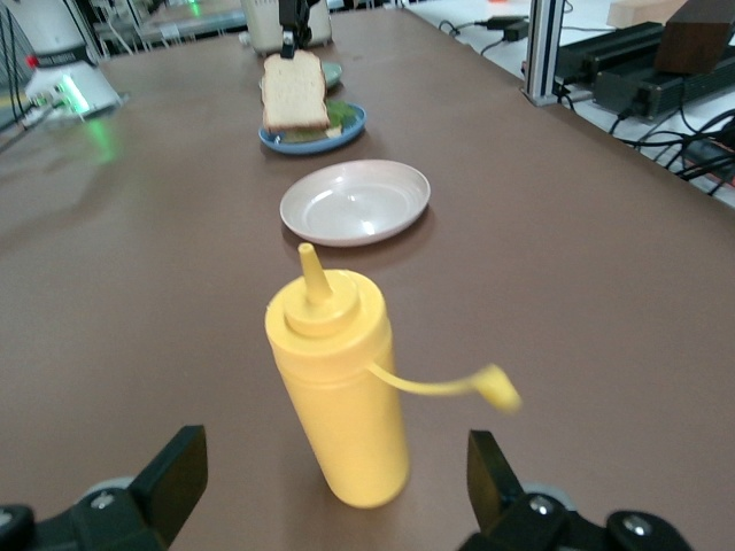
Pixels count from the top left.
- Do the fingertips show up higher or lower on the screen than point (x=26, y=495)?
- In the image, the fingertips appear higher than point (x=26, y=495).
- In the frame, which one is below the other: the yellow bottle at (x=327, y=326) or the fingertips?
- In the frame, the fingertips are below the yellow bottle at (x=327, y=326).
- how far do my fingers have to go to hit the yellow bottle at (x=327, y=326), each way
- Looks like 0.8 cm left, 3.2 cm up and 4.4 cm forward.
